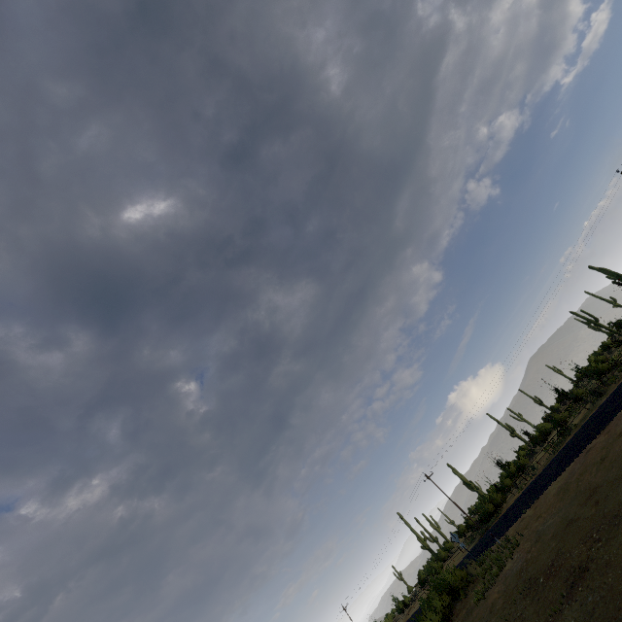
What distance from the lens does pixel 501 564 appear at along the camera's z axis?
1745 centimetres

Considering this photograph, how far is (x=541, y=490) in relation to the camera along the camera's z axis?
22094 mm

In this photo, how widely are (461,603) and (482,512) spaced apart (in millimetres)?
19119

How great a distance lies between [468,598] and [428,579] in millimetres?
52733

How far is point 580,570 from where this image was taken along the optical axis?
1001 cm

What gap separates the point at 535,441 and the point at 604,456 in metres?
36.0

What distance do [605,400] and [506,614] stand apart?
19222 mm

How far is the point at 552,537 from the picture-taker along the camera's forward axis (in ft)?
46.7

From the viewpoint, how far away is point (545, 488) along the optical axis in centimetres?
2133

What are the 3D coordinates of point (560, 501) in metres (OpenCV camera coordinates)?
(13.31, 10.20, 16.61)

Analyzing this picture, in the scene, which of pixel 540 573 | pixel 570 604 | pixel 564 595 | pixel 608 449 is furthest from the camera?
pixel 608 449

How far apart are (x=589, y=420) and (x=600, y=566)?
20.7 m

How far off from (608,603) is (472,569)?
56.7 ft

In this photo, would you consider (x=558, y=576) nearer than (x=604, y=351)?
Yes

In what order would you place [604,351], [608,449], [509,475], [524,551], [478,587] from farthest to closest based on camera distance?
[604,351], [509,475], [478,587], [524,551], [608,449]

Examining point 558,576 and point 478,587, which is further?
point 478,587

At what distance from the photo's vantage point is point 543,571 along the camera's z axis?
12.6 metres

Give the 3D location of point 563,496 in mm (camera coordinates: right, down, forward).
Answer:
(13647, 10018, 16828)

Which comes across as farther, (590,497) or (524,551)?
(524,551)

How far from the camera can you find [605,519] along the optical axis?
10.7 meters

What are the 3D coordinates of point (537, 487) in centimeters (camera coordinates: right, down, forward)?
(1773, 1378, 2430)

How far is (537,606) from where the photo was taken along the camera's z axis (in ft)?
36.2

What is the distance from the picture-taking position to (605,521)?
1066 cm
